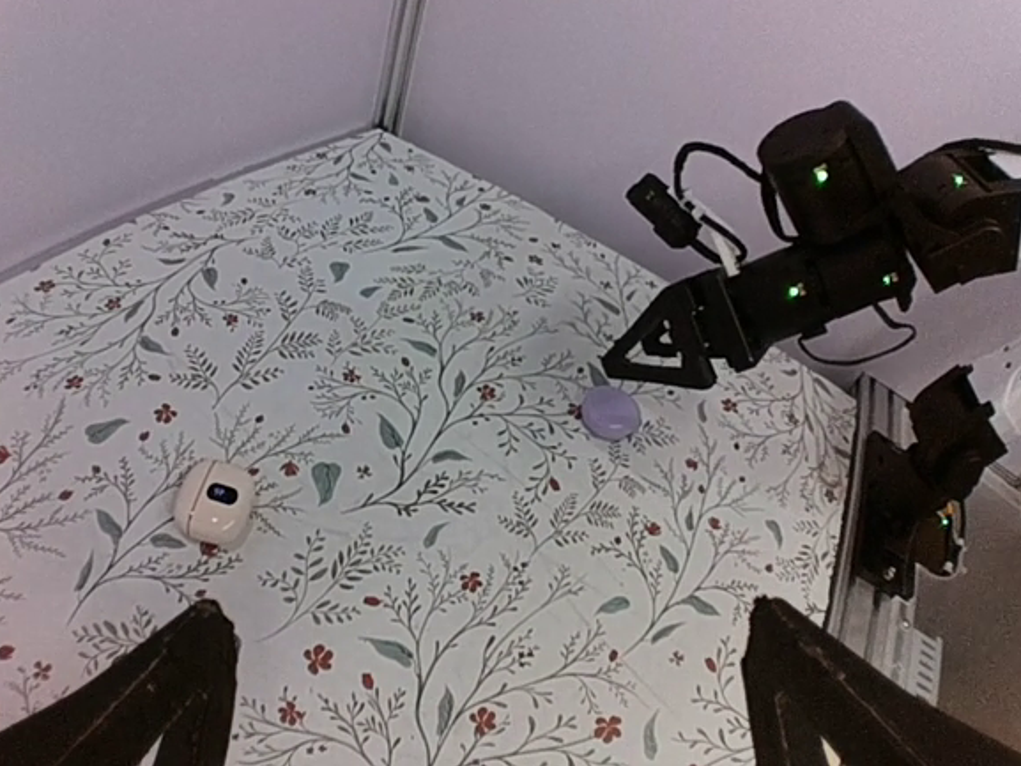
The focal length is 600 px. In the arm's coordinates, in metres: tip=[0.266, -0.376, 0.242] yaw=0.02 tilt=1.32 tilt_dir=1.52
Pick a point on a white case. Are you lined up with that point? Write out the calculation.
White case: at (214, 503)
Going straight down, the gripper lands: below the picture
Offset right in the picture ≈ -0.107 m
Offset up in the picture ≈ 0.140 m
Picture right, in the arm's axes = (cos(yaw), sin(yaw)) = (cos(0.02), sin(0.02)) = (1.000, 0.020)
Picture up, in the arm's axes = (-sin(yaw), cos(yaw)) = (-0.020, 1.000)
Move = offset right × picture right + offset up × picture up = -0.107 × (1.000, 0.020) + 0.140 × (-0.020, 1.000) = (-0.110, 0.138) m
New position = tip + move = (0.266, -0.376) + (-0.110, 0.138) = (0.156, -0.238) m
Distance to move = √((-0.110)² + 0.138²) = 0.176 m
Lined up (within 0.02 m)? 0.176 ≥ 0.02, so no
